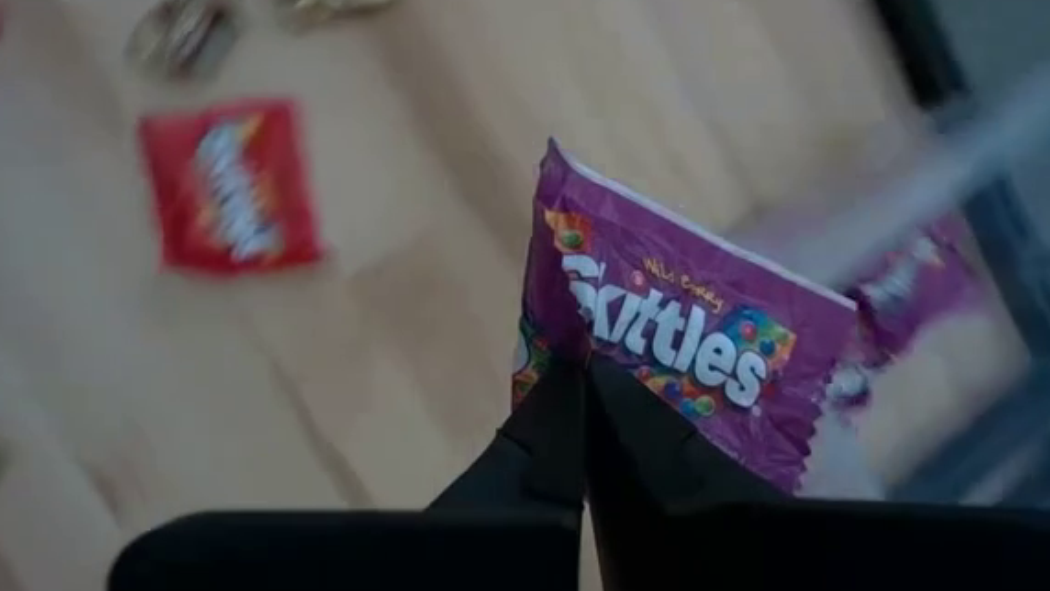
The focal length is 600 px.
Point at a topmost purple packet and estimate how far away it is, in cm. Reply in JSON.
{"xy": [726, 331], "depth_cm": 11.8}
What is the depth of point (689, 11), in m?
0.324
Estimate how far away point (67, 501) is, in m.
0.254
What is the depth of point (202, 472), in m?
0.266
